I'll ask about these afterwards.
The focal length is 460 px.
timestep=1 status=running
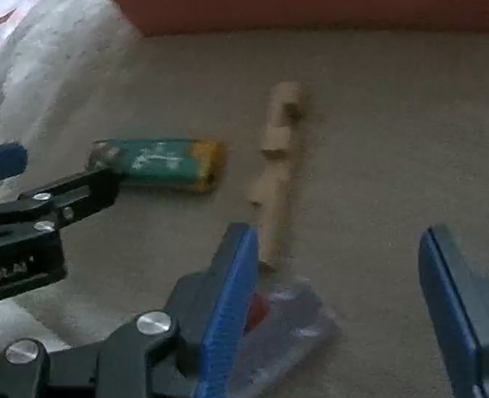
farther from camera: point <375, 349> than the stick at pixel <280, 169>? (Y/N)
N
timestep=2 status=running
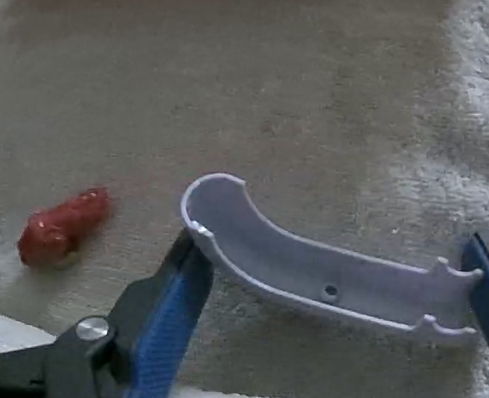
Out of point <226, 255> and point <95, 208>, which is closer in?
Point <226, 255>
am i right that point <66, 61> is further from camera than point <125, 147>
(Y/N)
Y
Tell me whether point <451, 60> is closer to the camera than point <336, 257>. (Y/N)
N
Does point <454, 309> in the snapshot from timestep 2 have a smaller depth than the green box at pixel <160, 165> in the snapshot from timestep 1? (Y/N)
Y
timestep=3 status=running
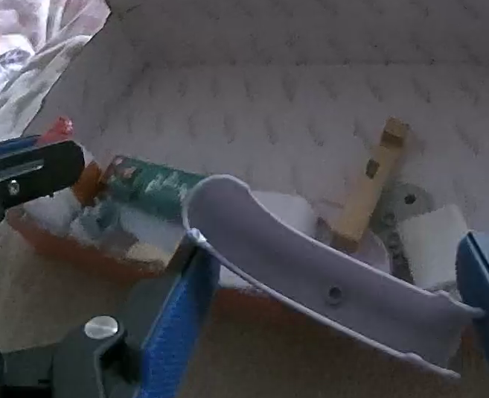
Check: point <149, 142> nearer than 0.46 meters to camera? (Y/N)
Y
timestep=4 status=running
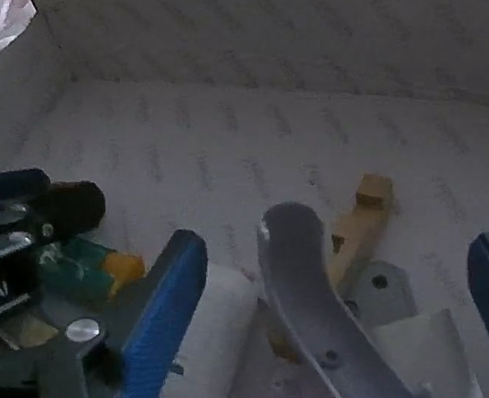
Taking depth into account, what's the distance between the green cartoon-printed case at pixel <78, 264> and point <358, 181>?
0.115 meters
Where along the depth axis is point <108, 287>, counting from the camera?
0.153 meters
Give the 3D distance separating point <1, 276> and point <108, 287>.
0.055 meters
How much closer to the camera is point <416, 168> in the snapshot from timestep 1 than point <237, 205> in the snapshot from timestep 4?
0.036 meters
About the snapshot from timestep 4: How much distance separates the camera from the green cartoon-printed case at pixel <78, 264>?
0.159 meters
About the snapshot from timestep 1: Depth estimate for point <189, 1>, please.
0.219 meters
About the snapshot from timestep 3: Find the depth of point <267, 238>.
0.111 meters
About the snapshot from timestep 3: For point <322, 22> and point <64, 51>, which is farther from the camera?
Point <64, 51>
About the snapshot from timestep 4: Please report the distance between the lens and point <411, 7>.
0.161 meters
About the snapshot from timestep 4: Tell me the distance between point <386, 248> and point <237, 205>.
0.064 meters
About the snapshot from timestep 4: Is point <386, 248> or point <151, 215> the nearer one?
Point <386, 248>
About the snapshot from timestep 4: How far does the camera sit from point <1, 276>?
0.101 meters
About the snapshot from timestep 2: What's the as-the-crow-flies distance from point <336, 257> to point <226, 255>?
0.027 meters
